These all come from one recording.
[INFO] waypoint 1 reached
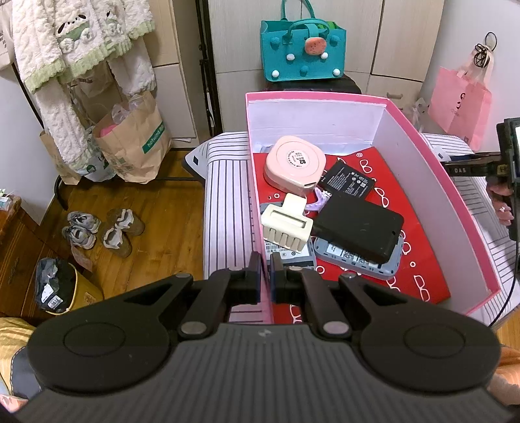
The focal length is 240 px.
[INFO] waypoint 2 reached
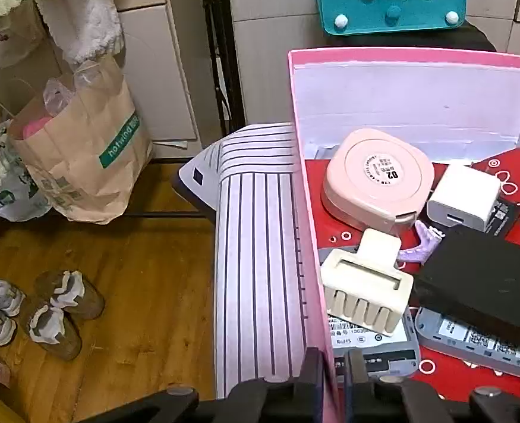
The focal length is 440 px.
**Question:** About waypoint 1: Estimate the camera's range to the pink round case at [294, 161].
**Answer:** roughly 301 mm

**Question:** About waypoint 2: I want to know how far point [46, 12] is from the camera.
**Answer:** roughly 896 mm

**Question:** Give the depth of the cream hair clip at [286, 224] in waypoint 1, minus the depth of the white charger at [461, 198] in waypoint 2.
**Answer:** -45 mm

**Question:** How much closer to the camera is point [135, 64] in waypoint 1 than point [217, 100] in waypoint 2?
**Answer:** 583 mm

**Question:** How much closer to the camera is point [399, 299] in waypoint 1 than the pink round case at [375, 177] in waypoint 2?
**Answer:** 230 mm

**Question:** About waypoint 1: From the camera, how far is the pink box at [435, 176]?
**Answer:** roughly 221 mm

